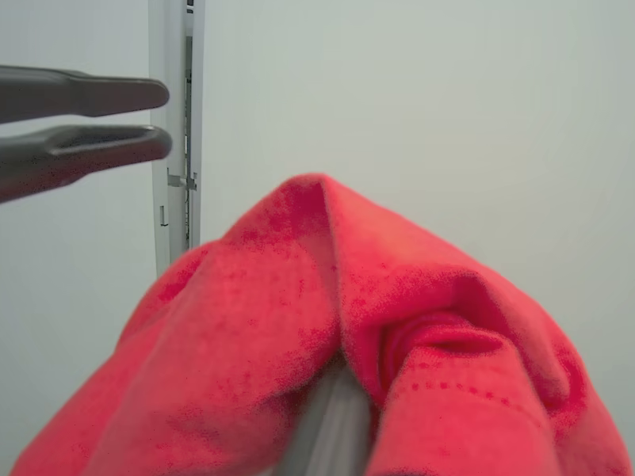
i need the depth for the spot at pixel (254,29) 63.0 centimetres
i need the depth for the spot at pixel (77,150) 14.2 centimetres
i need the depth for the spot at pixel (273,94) 64.5 centimetres
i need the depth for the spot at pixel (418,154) 55.5 centimetres
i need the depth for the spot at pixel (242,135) 70.0 centimetres
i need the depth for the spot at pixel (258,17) 62.1 centimetres
